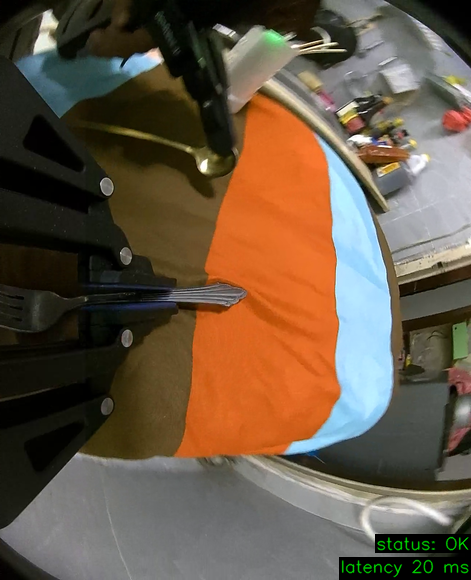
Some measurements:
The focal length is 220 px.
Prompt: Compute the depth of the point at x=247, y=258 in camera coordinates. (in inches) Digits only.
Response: 6.7

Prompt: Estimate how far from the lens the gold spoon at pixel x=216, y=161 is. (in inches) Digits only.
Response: 5.3

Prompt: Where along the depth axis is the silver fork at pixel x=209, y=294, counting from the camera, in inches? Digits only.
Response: 5.2

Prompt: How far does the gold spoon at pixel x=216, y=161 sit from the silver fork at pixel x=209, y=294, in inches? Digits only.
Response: 3.6

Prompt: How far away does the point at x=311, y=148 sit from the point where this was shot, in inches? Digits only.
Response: 11.2

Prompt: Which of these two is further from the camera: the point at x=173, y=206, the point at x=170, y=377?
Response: point at x=173, y=206

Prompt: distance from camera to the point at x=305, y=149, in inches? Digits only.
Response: 10.7

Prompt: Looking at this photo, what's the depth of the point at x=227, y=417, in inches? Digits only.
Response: 5.3

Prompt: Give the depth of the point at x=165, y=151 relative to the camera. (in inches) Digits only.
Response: 5.8

